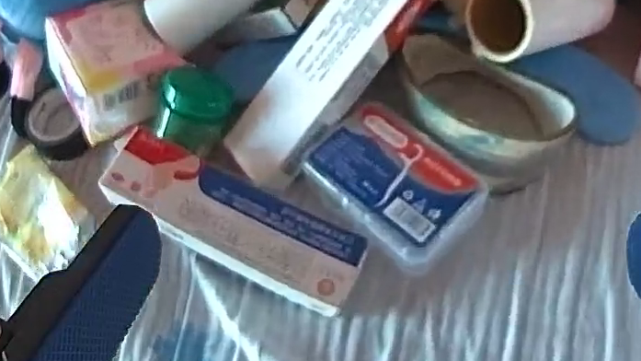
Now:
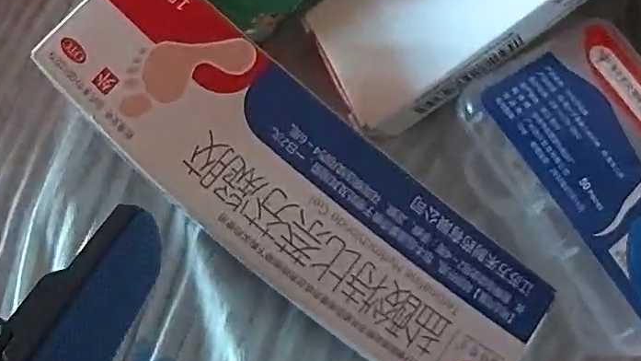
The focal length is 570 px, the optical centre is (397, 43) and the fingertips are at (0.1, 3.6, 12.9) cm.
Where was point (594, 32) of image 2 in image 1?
[367, 109]
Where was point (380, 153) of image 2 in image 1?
[266, 193]
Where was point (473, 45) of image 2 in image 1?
[299, 134]
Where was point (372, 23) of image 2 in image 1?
[253, 135]
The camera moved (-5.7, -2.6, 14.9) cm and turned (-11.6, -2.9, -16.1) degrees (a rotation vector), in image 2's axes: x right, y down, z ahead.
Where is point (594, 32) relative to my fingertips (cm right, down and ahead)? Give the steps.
Same point in image 1: (367, 109)
Lens distortion: small
With the camera's turn undone = (367, 109) rotated by (11.6, 2.9, 16.1) degrees = (395, -12)
Shift in x = 395 − 594 = -199 px
Pixels from centre = 395 − 397 = -2 px
Depth = (focal length × move right − pixels from centre × move ahead) / shift = (570 × (-5.7) − (-2) × 14.9) / (-199) = (-3249 − (-29.8)) / (-199) = -3219.2 / (-199) = 16.2 cm
Right of the camera ≈ 5.9 cm
Down from the camera ≈ -0.3 cm
Offset = (right, down, depth) − fingertips = (5.9, -0.3, 16.2) − (0.1, 3.6, 12.9) = (5.8, -3.9, 3.3) cm
Would the fingertips close on that exact spot? no
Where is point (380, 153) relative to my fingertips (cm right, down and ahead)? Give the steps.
Same point in image 1: (266, 193)
Lens distortion: small
With the camera's turn undone = (266, 193) rotated by (11.6, 2.9, 16.1) degrees = (279, 38)
Shift in y = 38 − 153 = -115 px
Pixels from centre = 38 − 43 = -5 px
Depth = (focal length × move down − pixels from centre × move ahead) / shift = (570 × (-2.6) − (-5) × 14.9) / (-115) = (-1482 − (-74.5)) / (-115) = -1407.5 / (-115) = 12.2 cm
Right of the camera = (x − centre x) × depth / focal length = (380 − 397) × 12.2 / 570 = -0.4 cm
Down from the camera = (y − centre y) × depth / focal length = (153 − 43) × 12.2 / 570 = 2.4 cm
Offset = (right, down, depth) − fingertips = (-0.4, 2.4, 12.2) − (0.1, 3.6, 12.9) = (-0.5, -1.2, -0.7) cm
Would the fingertips close on that exact spot? maybe
